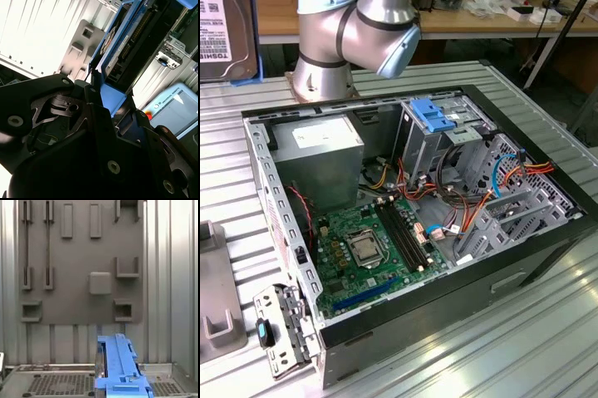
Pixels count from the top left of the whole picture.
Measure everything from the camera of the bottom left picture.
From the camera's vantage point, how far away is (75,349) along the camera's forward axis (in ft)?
1.910

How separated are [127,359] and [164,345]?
402 mm

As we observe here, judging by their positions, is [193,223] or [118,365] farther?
[193,223]

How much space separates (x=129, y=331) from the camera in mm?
581

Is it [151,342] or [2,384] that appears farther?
[151,342]

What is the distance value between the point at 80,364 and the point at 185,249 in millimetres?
262

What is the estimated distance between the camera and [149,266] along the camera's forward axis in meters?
0.579

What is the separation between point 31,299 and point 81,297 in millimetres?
82

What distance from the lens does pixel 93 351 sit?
0.584 meters

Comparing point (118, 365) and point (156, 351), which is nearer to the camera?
point (118, 365)

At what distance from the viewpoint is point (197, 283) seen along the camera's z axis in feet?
1.911

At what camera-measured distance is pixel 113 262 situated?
0.565 meters

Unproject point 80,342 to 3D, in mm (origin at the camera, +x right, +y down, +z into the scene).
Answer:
(-31, 73, 582)

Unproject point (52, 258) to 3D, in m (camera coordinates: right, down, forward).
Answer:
(-0.077, -0.067, 0.563)

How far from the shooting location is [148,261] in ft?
1.899

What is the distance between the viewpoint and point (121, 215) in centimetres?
56.4

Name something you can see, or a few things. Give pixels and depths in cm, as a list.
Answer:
- case (37, 384): 46.8 cm

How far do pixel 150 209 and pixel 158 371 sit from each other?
0.879 ft
